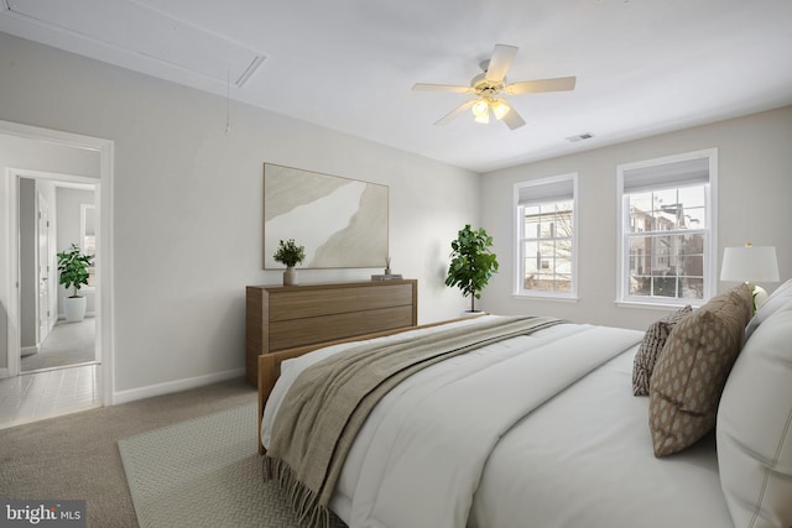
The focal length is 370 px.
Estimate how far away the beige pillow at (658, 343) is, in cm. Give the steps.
Edges: (684, 306), (637, 396)
Actual size: about 40.4 cm
Apparent size = sqrt((684 - 637)^2 + (396 - 306)^2) = 102 px
Depth = focal length * actual size / apparent size = 370 * 40.4 / 102 = 146.5 cm
